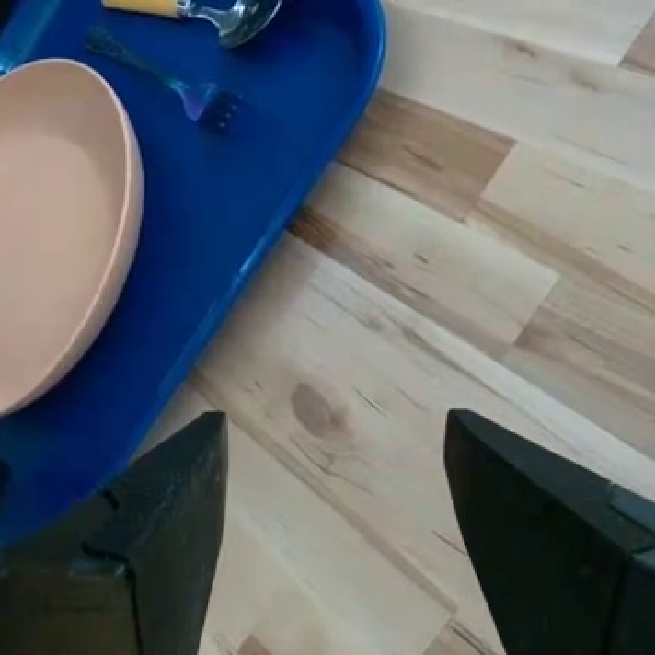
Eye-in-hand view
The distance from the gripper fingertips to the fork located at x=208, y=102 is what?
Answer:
30.2 centimetres from the fingertips.
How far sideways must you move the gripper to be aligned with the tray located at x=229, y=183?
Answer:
I'd say 4.6 centimetres left.
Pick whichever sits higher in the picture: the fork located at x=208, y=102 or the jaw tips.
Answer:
The fork located at x=208, y=102 is higher in the picture.
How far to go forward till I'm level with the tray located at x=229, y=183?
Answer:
Still 25.8 centimetres.
